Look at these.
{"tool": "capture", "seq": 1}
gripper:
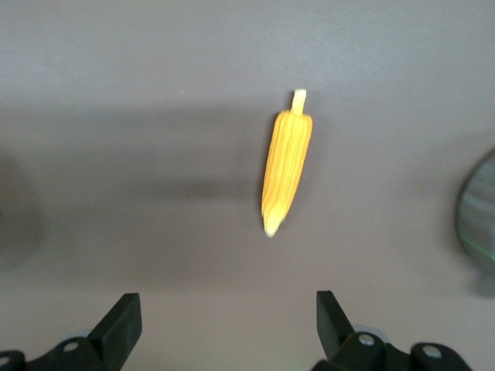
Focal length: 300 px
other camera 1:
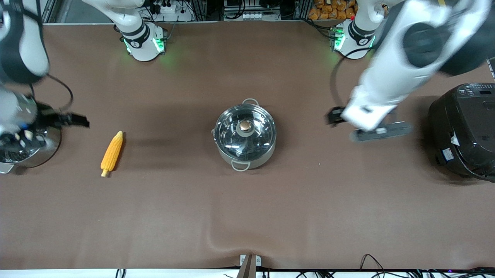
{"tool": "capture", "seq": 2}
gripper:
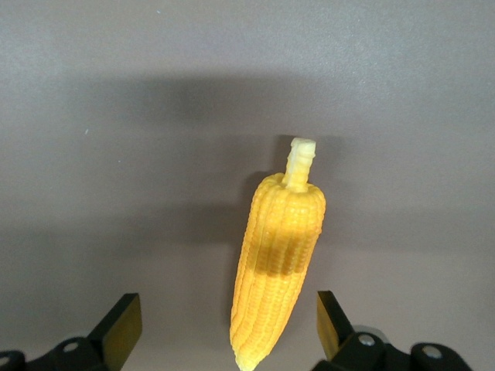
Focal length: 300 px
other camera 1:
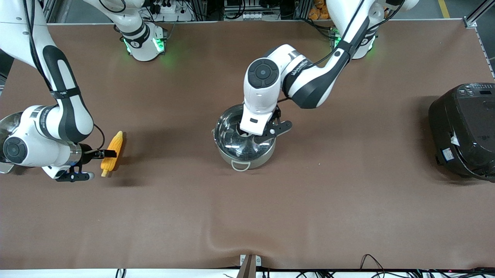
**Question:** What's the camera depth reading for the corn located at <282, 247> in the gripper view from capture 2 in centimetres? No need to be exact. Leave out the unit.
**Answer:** 19

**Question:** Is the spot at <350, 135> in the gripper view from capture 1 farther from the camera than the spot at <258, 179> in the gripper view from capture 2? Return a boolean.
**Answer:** true

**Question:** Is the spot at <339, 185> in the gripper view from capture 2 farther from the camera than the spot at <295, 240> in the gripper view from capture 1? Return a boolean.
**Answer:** false

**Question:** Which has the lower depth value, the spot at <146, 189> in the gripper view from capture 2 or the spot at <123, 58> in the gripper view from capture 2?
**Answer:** spot at <123, 58> in the gripper view from capture 2

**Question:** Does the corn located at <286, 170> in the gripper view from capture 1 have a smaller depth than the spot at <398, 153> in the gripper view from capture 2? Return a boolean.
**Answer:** false

